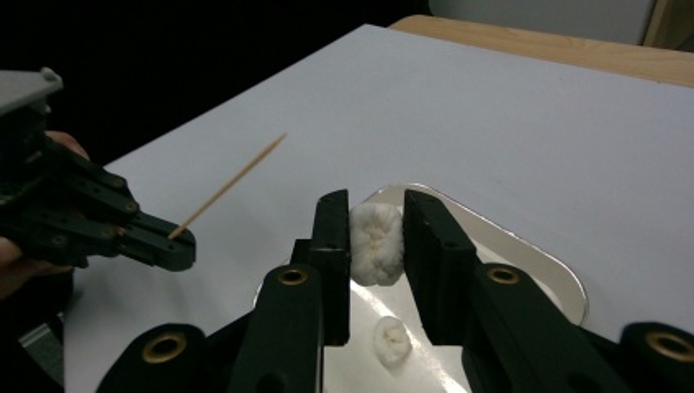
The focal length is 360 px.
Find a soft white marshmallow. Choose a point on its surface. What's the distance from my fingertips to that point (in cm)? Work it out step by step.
Where the fingertips would meet: at (374, 223), depth ≈ 11.2 cm
Soft white marshmallow: at (374, 244), depth ≈ 9.1 cm
Ahead = object depth - fingertip depth = 9.1 - 11.2 = -2.1 cm
Right of the fingertips ≈ -0.2 cm
Down from the fingertips ≈ 0.4 cm
Straight-line distance = √(ahead² + right² + down²) = √((-2.1)² + (-0.2)² + 0.4²) = 2.1 cm
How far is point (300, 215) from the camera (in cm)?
29.9
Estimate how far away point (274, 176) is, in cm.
34.9
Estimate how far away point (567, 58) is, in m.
0.40
